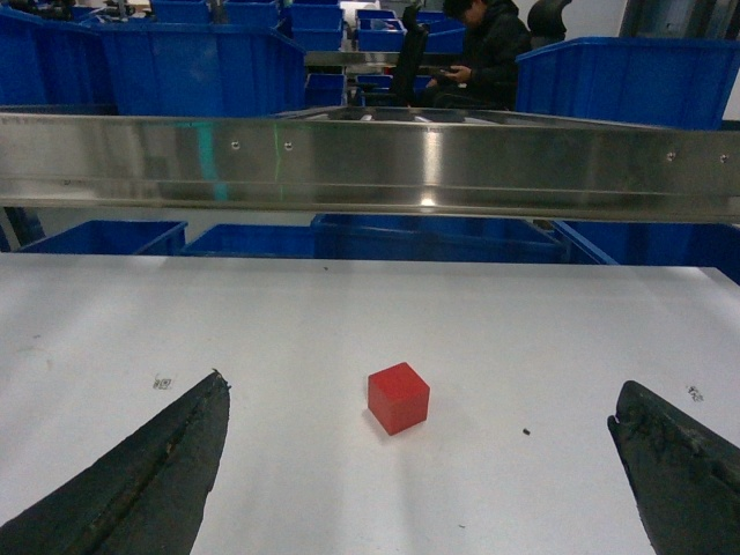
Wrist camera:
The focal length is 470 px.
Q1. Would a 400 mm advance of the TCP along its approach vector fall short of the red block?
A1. No

